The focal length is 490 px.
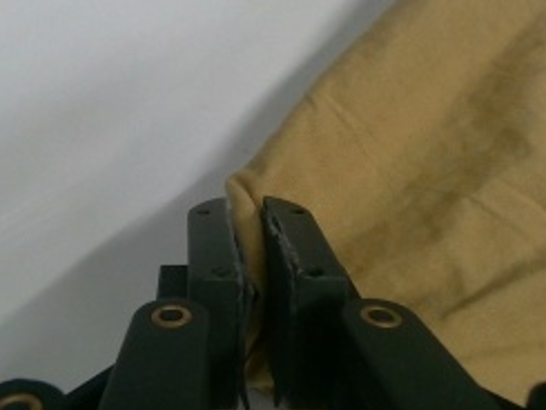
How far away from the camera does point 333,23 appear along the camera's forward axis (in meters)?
0.175

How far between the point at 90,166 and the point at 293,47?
0.262 ft

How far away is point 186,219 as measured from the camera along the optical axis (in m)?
0.128

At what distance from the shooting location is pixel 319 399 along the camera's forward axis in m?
0.080

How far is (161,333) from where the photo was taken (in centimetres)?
6.5

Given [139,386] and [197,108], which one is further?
[197,108]

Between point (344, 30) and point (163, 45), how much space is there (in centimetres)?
6.5

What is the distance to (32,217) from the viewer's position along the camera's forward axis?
0.378ft

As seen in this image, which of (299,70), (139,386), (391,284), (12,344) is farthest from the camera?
(299,70)

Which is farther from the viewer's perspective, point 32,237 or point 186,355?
point 32,237

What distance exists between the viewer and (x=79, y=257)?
115 mm

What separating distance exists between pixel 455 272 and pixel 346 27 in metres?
0.093

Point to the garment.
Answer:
(491, 166)

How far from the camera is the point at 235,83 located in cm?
15.1

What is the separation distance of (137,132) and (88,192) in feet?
0.076

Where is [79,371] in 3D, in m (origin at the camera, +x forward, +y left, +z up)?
(0.106, 0.045, -0.038)

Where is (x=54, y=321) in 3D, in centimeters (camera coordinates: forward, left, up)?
(10.8, 5.2, -2.8)

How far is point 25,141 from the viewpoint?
122 millimetres
